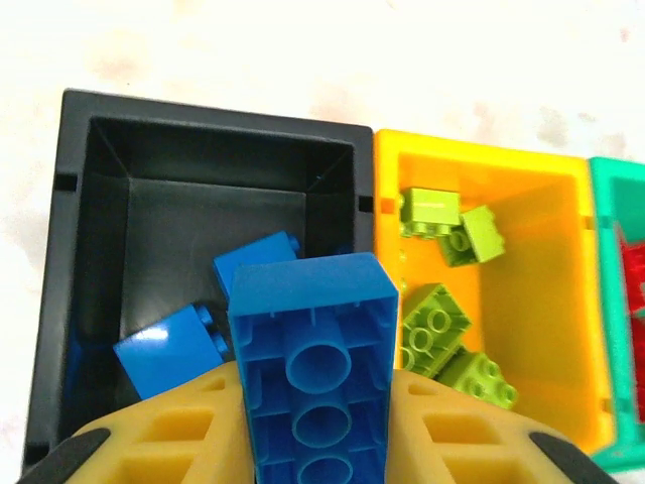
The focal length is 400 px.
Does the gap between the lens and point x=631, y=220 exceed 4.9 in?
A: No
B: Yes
B
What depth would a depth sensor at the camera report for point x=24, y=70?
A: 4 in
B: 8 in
B
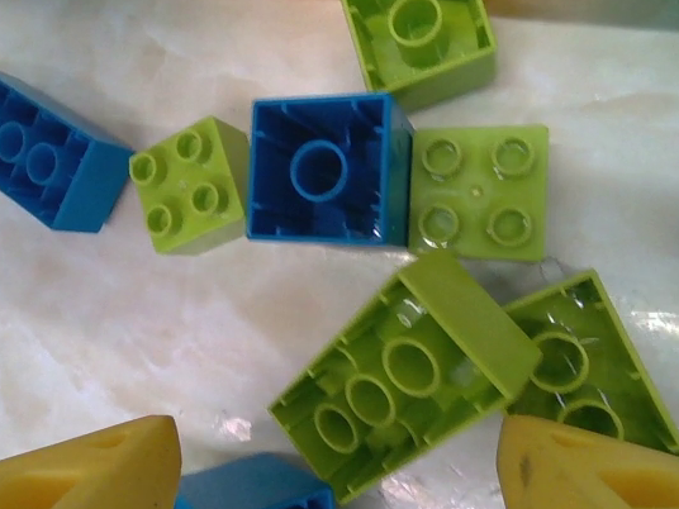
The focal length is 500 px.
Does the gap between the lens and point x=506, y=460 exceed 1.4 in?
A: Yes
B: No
A
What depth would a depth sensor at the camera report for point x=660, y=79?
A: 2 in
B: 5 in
B
